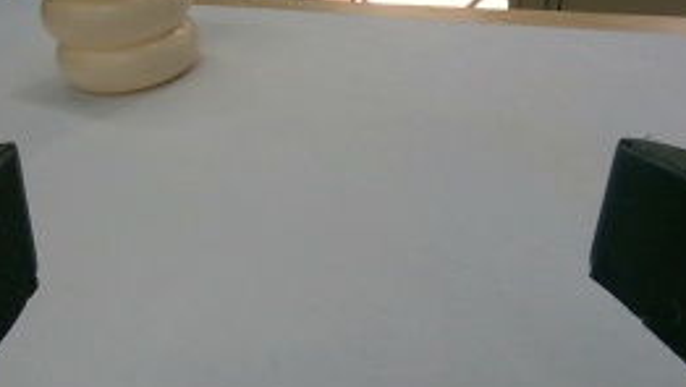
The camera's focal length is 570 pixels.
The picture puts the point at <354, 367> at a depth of 17.9 cm.
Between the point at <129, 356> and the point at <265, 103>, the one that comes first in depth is the point at <129, 356>.
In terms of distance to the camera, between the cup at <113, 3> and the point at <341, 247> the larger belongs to the cup at <113, 3>.
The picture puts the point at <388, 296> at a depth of 20.4 cm.
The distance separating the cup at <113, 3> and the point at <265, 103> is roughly 11.5 cm.
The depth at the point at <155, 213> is 25.4 cm.
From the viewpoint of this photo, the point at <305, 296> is 20.6 cm away.
